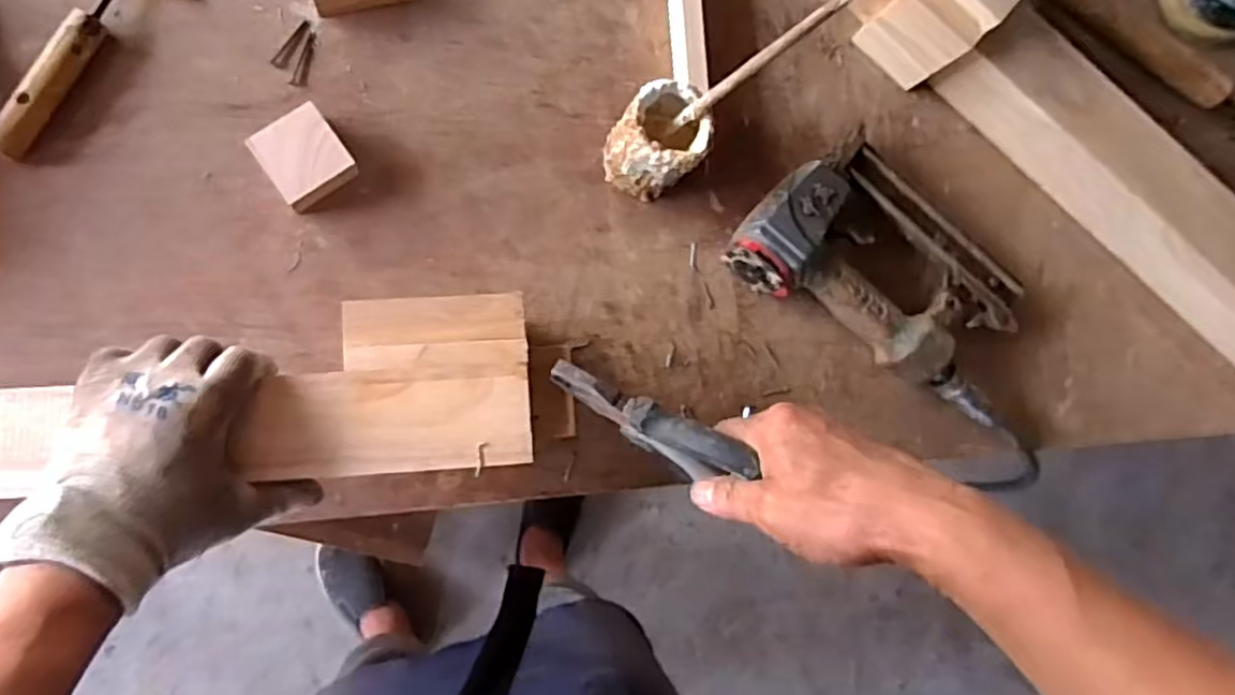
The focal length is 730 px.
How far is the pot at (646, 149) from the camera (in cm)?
56.8
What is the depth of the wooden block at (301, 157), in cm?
56.5
